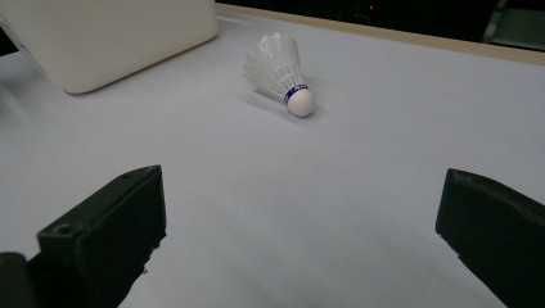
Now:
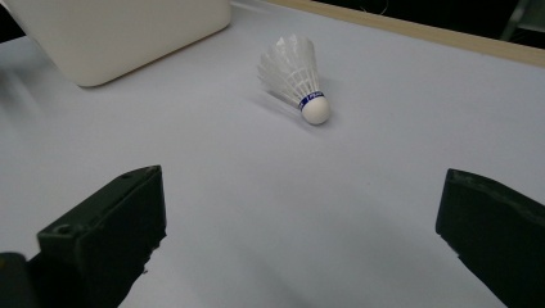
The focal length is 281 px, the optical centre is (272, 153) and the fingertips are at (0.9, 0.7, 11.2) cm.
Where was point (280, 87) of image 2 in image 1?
[266, 84]
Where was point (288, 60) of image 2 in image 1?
[272, 56]
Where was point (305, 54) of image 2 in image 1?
[288, 51]
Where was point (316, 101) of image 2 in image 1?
[301, 93]
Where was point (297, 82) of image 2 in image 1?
[282, 77]
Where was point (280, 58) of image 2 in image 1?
[265, 54]
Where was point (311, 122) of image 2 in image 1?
[297, 114]
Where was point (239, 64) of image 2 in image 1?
[227, 69]
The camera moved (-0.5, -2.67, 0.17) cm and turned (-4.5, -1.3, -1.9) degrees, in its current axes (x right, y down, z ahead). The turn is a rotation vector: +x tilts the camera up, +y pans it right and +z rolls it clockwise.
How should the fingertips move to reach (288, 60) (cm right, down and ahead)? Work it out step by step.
Same point in image 1: (272, 56)
Lens distortion: small
Corrected for the turn = (272, 56) rotated by (4.5, 1.3, 1.9) degrees = (282, 31)
Shift in y = 31 − 60 = -29 px
Pixels from centre = 31 − 153 = -122 px
Depth = (focal length × move down − pixels from centre × move ahead) ÷ shift = (281 × (-2.67) − (-122) × 0.17) ÷ (-29) = (-750.27 − (-20.74)) ÷ (-29) = -729.53 ÷ (-29) = 25.2 cm
Right of the camera = (x − centre x) × depth ÷ focal length = (288 − 272) × 25.2 ÷ 281 = 1.4 cm
Down from the camera = (y − centre y) × depth ÷ focal length = (60 − 153) × 25.2 ÷ 281 = -8.3 cm
From the fingertips = (right, down, depth) − fingertips = (1.4, -8.3, 25.2) − (0.9, 0.7, 11.2) = (0.5, -9.0, 14.0) cm
Between the fingers? no
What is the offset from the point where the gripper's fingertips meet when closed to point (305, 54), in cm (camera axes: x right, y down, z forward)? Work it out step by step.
Same point in image 1: (288, 51)
Lens distortion: small
Corrected for the turn = (288, 51) rotated by (4.5, 1.3, 1.9) degrees = (299, 26)
Shift in y = 26 − 54 = -28 px
Pixels from centre = 26 − 153 = -127 px
Depth = (focal length × move down − pixels from centre × move ahead) ÷ shift = (281 × (-2.67) − (-127) × 0.17) ÷ (-28) = (-750.27 − (-21.59)) ÷ (-28) = -728.68 ÷ (-28) = 26.0 cm
Right of the camera = (x − centre x) × depth ÷ focal length = (305 − 272) × 26.0 ÷ 281 = 3.1 cm
Down from the camera = (y − centre y) × depth ÷ focal length = (54 − 153) × 26.0 ÷ 281 = -9.2 cm
From the fingertips = (right, down, depth) − fingertips = (3.1, -9.2, 26.0) − (0.9, 0.7, 11.2) = (2.2, -9.9, 14.8) cm
Between the fingers? no
